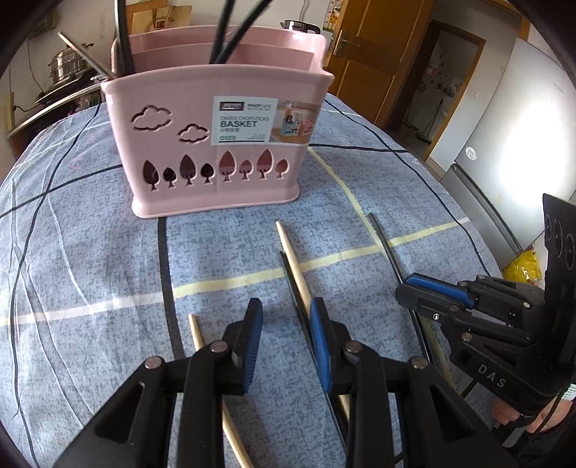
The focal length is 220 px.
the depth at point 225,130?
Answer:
approximately 12.0 centimetres
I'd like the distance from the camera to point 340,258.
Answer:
approximately 16.0 centimetres
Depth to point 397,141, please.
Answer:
approximately 236.6 centimetres
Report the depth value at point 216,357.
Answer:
approximately 7.1 centimetres
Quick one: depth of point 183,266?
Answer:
approximately 13.1 centimetres
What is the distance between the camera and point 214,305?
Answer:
approximately 12.2 centimetres
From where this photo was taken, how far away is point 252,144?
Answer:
approximately 13.6 centimetres
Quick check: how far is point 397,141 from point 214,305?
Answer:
approximately 304.4 centimetres
